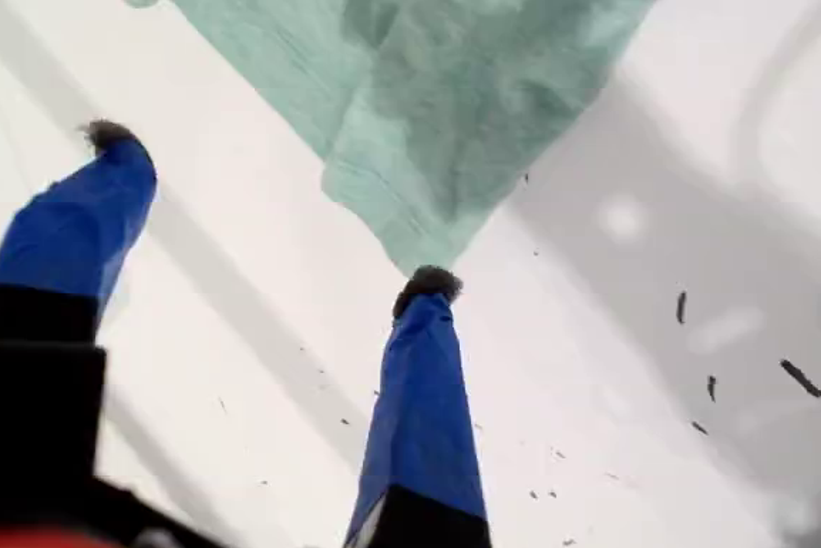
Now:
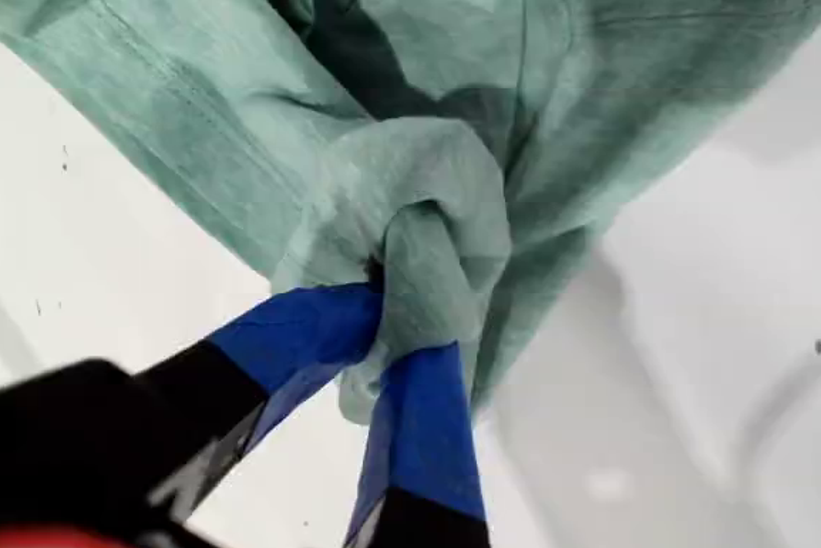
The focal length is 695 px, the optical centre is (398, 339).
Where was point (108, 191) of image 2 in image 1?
out of view
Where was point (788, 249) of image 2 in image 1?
out of view
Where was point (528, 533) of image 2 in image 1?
[681, 126]
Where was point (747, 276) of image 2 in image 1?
out of view
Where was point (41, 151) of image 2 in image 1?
out of view
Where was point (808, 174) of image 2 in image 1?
out of view
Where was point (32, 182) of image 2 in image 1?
out of view
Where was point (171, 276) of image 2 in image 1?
out of view
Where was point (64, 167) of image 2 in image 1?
out of view
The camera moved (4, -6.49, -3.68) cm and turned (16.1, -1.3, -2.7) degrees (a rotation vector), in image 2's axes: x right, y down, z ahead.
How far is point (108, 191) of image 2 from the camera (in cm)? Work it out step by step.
Same point in image 1: out of view, so can't triangulate
Depth ≈ 31.3 cm
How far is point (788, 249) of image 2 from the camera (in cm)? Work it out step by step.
Same point in image 1: out of view, so can't triangulate
Depth ≈ 18.1 cm
